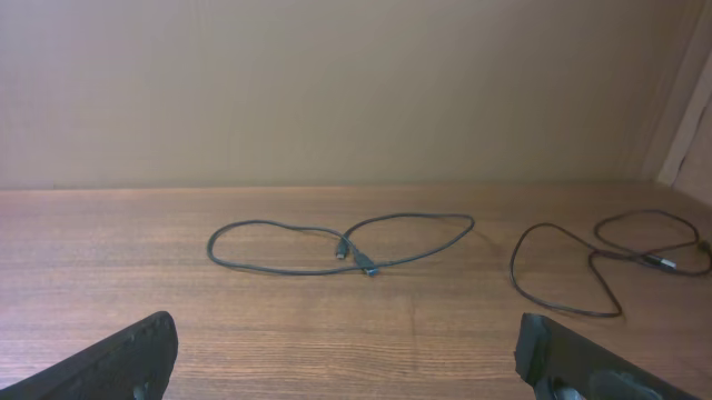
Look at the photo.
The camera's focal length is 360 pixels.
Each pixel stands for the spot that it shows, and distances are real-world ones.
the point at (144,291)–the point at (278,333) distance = 17 cm
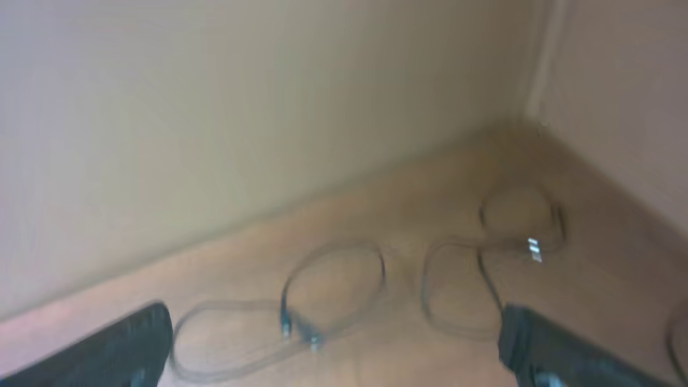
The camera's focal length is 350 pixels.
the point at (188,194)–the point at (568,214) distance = 59 cm
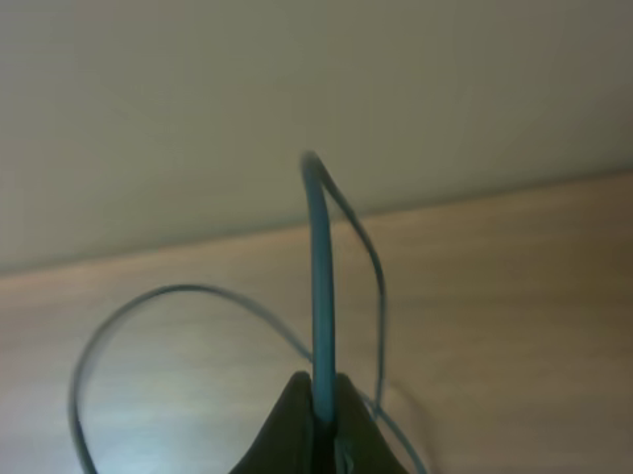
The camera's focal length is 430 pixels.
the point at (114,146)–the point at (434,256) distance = 29 cm
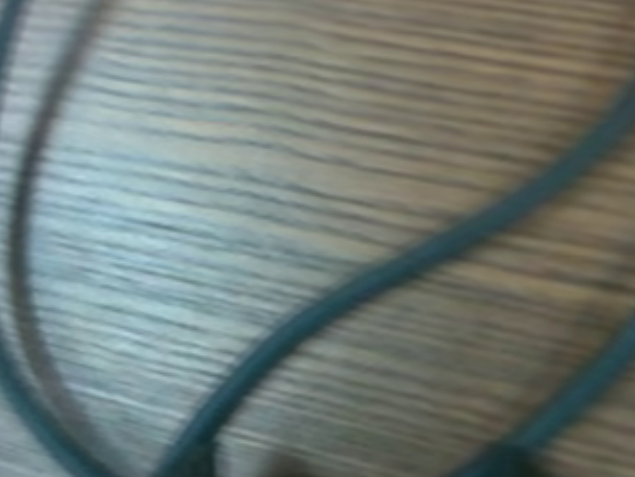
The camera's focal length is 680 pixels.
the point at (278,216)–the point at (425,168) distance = 3 cm
